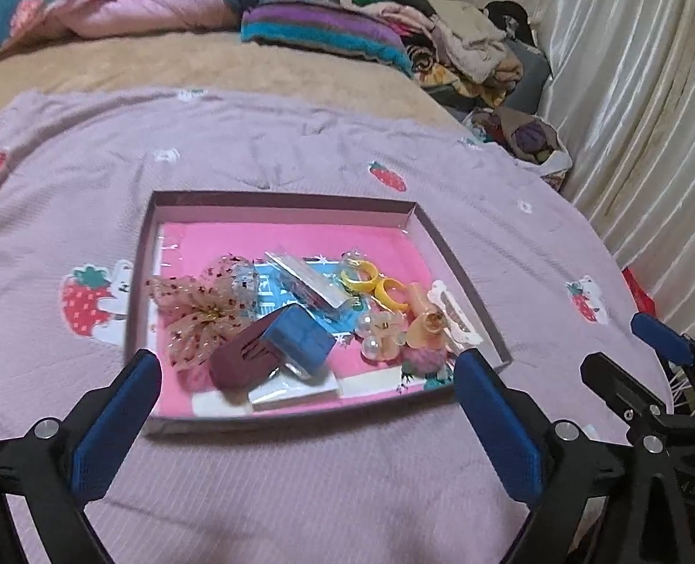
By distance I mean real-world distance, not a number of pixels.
Euclidean distance the spot at x=490, y=485 to the spot at x=149, y=95: 0.696 meters
Euclidean distance the spot at x=336, y=306 to the spot at x=474, y=320: 0.141 meters
Euclidean distance the spot at x=207, y=374 to the spot at x=345, y=220: 0.238 meters
